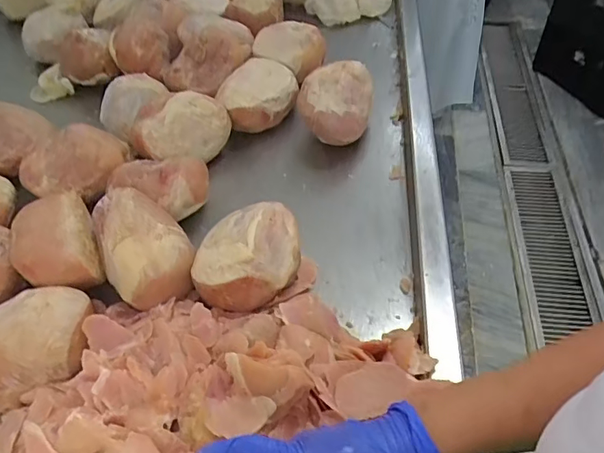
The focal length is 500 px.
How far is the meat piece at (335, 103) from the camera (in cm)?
78.2
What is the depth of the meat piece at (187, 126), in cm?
78.3
